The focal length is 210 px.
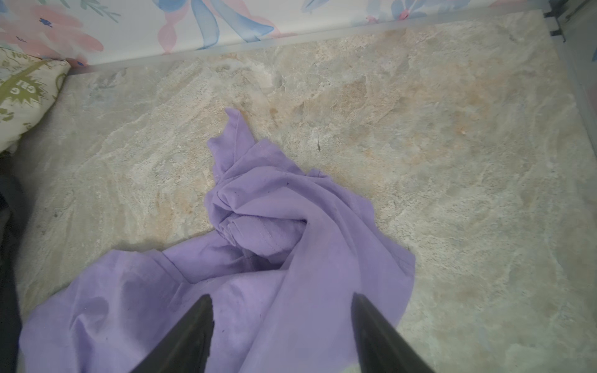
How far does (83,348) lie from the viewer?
23.3 cm

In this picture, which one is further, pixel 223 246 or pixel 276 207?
pixel 223 246

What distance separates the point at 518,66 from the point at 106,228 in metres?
0.58

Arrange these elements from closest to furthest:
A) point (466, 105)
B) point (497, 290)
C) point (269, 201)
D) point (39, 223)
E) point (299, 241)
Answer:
1. point (299, 241)
2. point (269, 201)
3. point (497, 290)
4. point (466, 105)
5. point (39, 223)

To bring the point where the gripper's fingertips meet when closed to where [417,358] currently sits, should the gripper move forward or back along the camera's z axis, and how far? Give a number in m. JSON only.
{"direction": "back", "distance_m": 0.035}

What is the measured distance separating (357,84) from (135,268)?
35.5 centimetres

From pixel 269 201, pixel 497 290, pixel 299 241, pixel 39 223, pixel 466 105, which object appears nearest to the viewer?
pixel 299 241

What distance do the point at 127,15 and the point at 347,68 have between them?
323 millimetres

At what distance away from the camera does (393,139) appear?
266mm

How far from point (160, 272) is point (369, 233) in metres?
0.24

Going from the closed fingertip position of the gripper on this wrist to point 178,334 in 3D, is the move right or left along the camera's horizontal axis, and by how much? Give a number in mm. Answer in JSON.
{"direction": "left", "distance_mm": 33}

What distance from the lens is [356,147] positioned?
0.27 metres

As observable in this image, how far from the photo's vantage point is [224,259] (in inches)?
9.89

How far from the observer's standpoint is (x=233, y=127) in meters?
0.30

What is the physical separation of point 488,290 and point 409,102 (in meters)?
0.22

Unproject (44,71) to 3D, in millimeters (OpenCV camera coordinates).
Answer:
(-381, -172, 333)

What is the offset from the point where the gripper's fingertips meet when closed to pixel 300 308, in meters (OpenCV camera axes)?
(0.014, 0.038, 0.067)

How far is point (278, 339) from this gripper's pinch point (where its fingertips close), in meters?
0.08

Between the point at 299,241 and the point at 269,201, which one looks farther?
the point at 269,201

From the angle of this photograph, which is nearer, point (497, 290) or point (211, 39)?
point (497, 290)

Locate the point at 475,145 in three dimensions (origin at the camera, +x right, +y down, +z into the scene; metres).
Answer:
(0.233, -0.046, 0.253)

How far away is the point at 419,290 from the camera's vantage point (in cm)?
22.9

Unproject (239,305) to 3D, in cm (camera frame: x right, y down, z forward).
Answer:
(-3.8, 9.9, 18.4)

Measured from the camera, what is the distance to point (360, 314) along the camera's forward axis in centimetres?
8.5

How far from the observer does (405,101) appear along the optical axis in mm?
274

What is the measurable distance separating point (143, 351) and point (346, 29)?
458 mm

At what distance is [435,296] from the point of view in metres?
0.23
